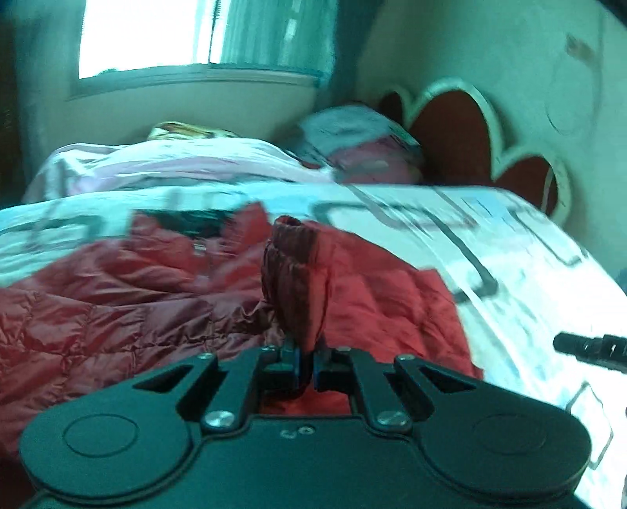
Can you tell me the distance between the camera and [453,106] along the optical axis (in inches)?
45.91

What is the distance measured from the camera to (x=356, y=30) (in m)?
1.343

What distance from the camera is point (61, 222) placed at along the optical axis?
335 mm

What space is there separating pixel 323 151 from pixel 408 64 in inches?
36.88

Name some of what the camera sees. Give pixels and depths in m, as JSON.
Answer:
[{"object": "red quilted puffer jacket", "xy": [118, 298], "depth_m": 0.232}, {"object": "pink sheet", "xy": [157, 165], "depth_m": 0.554}]

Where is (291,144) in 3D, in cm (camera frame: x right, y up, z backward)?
(-9.6, 68.3, -153.9)

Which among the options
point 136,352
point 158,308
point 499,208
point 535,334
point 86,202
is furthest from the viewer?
point 499,208

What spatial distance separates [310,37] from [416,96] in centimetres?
78.0

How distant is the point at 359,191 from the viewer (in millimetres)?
552

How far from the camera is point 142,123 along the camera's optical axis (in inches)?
52.69

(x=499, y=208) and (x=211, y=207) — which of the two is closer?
(x=211, y=207)

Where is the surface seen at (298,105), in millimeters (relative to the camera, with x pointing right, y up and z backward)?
(-64, 1012, -1646)

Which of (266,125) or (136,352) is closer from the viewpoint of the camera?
(136,352)

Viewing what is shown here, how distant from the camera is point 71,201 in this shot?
38.3 centimetres

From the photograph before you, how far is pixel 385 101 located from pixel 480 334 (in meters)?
1.789

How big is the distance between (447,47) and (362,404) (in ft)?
5.967

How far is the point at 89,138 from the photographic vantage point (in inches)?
48.09

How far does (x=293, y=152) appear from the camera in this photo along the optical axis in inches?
58.80
